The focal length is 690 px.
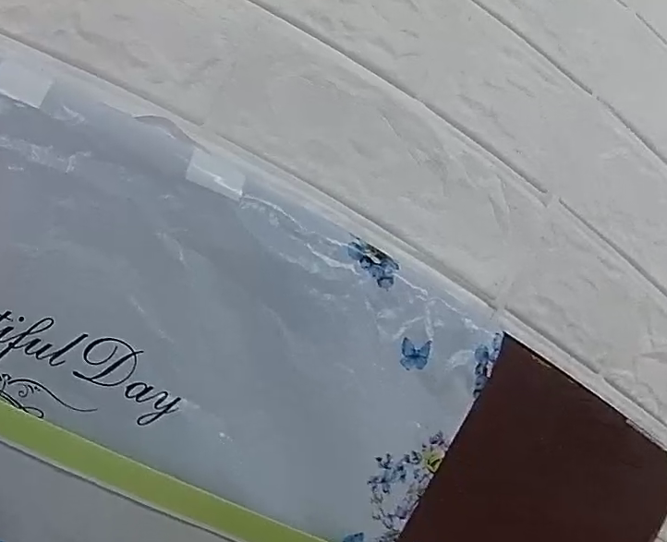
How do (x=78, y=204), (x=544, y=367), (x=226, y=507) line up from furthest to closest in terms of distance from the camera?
(x=544, y=367), (x=226, y=507), (x=78, y=204)

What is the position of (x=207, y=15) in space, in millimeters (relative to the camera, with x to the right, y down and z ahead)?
(-62, -140, 350)

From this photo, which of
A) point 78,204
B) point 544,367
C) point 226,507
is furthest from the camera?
point 544,367

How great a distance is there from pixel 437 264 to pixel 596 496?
0.650ft

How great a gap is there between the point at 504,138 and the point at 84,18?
0.817 feet

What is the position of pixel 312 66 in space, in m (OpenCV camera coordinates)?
(-0.008, -0.113, 0.370)

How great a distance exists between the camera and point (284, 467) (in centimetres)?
36.2

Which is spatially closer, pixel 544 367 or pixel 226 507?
pixel 226 507

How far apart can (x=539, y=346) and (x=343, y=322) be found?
0.147 m

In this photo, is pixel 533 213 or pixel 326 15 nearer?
pixel 326 15

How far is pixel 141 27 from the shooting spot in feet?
1.120

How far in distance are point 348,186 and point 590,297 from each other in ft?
0.601

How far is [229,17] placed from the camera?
354 millimetres

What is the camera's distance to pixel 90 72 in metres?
0.337

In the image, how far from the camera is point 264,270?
1.142ft

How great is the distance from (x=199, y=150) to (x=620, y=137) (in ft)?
0.916

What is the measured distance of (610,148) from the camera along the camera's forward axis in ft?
1.413

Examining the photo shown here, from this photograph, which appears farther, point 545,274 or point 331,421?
point 545,274

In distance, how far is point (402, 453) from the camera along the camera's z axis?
38.3cm

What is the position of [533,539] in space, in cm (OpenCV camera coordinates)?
(14.0, 17.1, 42.1)

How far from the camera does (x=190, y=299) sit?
1.110ft

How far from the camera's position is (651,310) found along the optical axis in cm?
45.6

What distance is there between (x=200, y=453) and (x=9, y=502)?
10.6 centimetres
